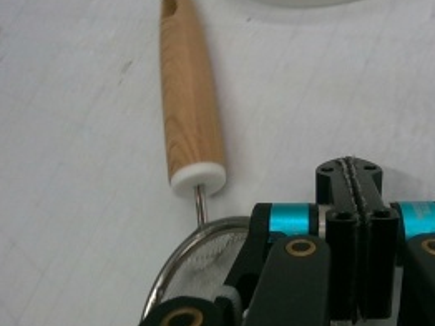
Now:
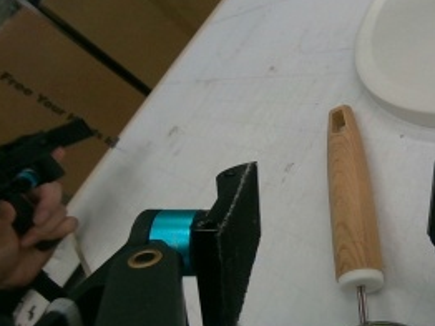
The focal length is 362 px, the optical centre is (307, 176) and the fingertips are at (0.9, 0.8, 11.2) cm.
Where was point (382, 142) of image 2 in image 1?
[228, 28]
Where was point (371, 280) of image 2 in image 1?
[208, 176]
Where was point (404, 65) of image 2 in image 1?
out of view
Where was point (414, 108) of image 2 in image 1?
out of view
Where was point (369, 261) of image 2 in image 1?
[203, 155]
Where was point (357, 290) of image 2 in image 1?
[195, 191]
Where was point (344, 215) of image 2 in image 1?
[174, 108]
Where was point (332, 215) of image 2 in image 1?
[164, 111]
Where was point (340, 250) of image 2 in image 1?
[170, 147]
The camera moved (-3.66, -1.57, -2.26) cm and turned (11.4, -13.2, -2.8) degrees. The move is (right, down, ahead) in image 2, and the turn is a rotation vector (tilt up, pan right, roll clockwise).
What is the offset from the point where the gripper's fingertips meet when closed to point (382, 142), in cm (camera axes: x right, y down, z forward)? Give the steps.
Same point in image 1: (228, 28)
Lens distortion: small
Corrected for the turn = (228, 28) rotated by (-11.4, 13.2, 2.8) degrees = (320, 108)
Disparity in x = 320 - 382 = -62 px
Pixels from centre = 320 - 307 = 13 px
Depth = (focal length * move right - pixels from centre * move ahead) / disparity = (362 * (-3.66) - 13 * (-2.26)) / (-62) = (-1324.92 - (-29.38)) / (-62) = -1295.54 / (-62) = 20.9 cm
Right of the camera = (x - centre x) * depth / focal length = (382 - 307) * 20.9 / 362 = 4.3 cm
Down from the camera = (y - centre y) * depth / focal length = (142 - 176) * 20.9 / 362 = -2.0 cm
Offset = (right, down, depth) - fingertips = (4.3, -2.0, 20.9) - (0.9, 0.8, 11.2) = (3.4, -2.8, 9.7) cm
Between the fingers? no
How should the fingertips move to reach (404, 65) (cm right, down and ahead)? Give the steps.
Same point in image 1: out of view, so can't triangulate
Depth by eye ≈ 21.3 cm
Right of the camera = (x - centre x) * depth / focal length = (404 - 307) * 21.3 / 362 = 5.7 cm
Down from the camera = (y - centre y) * depth / focal length = (65 - 176) * 21.3 / 362 = -6.5 cm
Offset = (right, down, depth) - fingertips = (5.7, -6.5, 21.3) - (0.9, 0.8, 11.2) = (4.8, -7.3, 10.1) cm
Between the fingers? no
